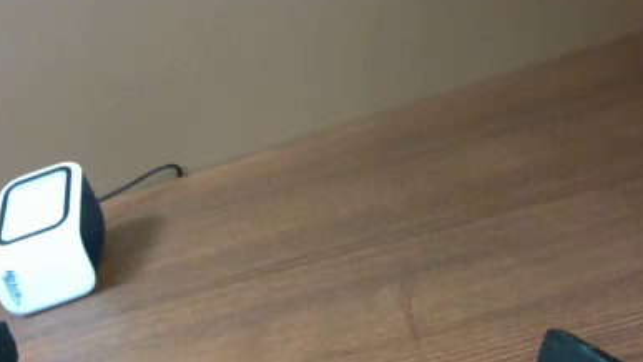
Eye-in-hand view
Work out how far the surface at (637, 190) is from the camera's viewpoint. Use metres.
0.396 metres
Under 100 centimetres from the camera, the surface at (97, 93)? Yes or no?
yes
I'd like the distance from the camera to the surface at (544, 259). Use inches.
14.2 inches
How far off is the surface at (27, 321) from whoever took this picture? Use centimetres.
45.9 centimetres
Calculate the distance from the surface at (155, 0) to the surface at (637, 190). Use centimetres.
45.8 centimetres
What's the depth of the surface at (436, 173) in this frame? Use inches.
19.1 inches
